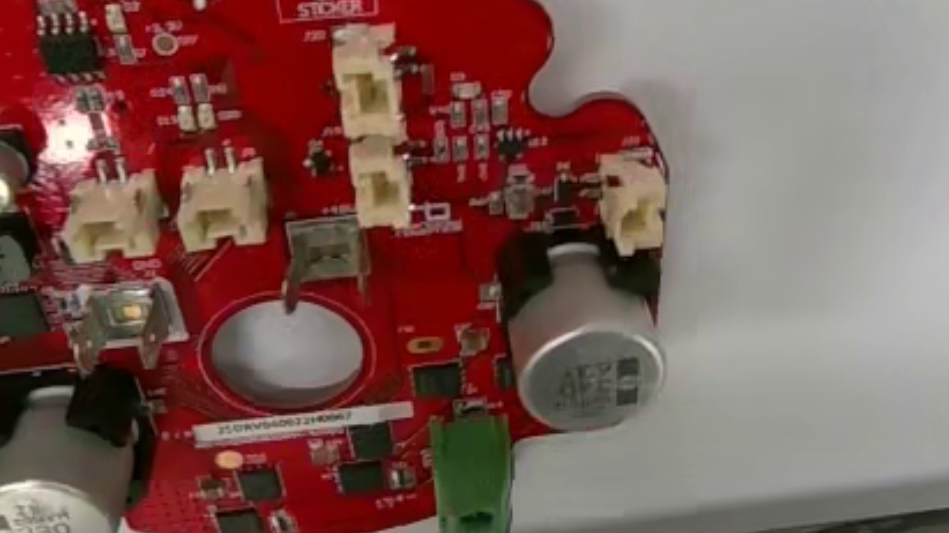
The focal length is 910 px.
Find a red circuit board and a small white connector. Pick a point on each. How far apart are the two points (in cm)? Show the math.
Red circuit board: at (465, 54), depth ≈ 9.0 cm
Small white connector: at (633, 204), depth ≈ 9.8 cm
Gap in the image plane ≈ 2.3 cm
Depth gap = 9.8 - 9.0 = 0.8 cm
Total distance = sqrt(gap in the image plane^2 + depth gap^2) = sqrt(2.3^2 + 0.8^2) = 2.4 cm
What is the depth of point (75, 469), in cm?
9.8
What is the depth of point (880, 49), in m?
0.111
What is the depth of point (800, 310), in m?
0.127
